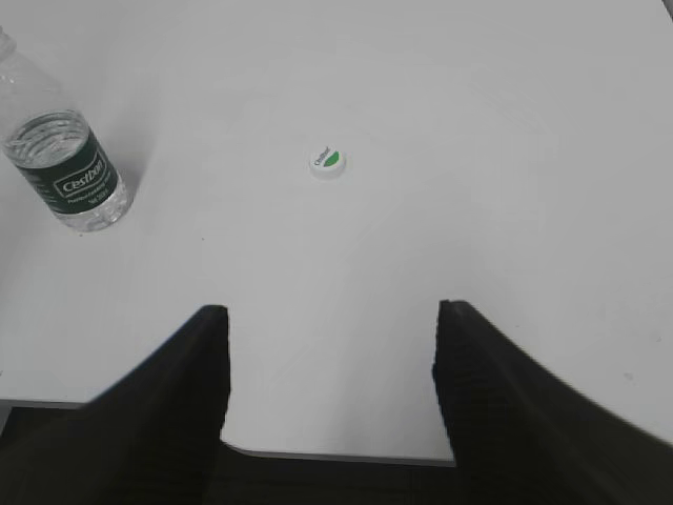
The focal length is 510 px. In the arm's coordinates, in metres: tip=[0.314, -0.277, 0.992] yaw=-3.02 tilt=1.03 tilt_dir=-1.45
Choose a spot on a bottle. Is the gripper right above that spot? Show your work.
Bottle: at (47, 139)
Where the gripper would land: (334, 498)
Gap right in the image ≈ -0.191 m
Gap up in the image ≈ 0.210 m
Image right, in the arm's axes = (cos(yaw), sin(yaw)) = (cos(-3.02), sin(-3.02)) = (-0.993, -0.121)
Image up, in the arm's axes = (-sin(yaw), cos(yaw)) = (0.121, -0.993)
Move = gap right × image right + gap up × image up = -0.191 × (-0.993, -0.121) + 0.210 × (0.121, -0.993) = (0.215, -0.185) m
Target = tip + move = (0.314, -0.277) + (0.215, -0.185) = (0.529, -0.462) m
Distance to move = √(0.215² + (-0.185)²) = 0.284 m
Lined up (within 0.02 m)? 0.284 ≥ 0.02, so no
